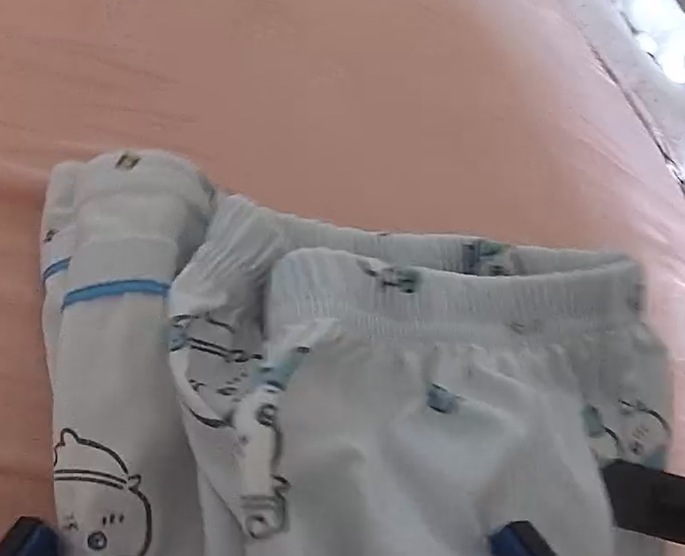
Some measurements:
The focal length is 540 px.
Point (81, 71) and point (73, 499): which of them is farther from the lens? point (81, 71)
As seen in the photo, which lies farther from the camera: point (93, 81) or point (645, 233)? point (645, 233)
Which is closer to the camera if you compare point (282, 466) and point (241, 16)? point (282, 466)
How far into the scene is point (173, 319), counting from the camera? 12.5 cm
